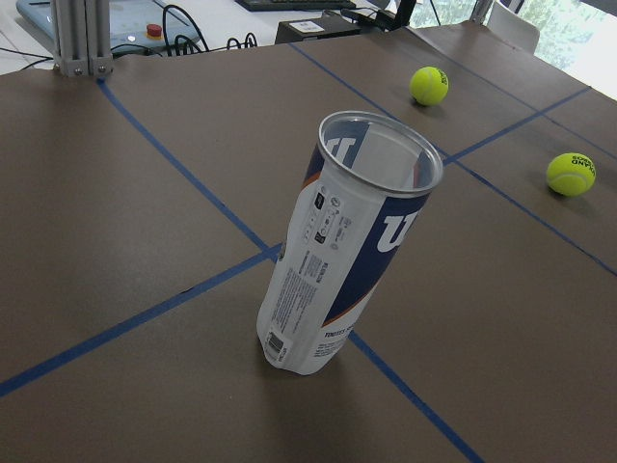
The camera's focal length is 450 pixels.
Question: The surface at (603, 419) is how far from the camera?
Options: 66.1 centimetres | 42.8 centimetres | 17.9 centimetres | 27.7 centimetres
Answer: 42.8 centimetres

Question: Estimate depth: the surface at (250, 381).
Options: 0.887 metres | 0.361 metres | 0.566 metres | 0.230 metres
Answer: 0.361 metres

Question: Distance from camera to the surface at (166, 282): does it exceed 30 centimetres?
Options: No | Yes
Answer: Yes

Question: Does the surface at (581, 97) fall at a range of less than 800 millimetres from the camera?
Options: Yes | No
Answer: No

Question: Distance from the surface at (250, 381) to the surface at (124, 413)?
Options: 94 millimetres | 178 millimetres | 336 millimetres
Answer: 94 millimetres

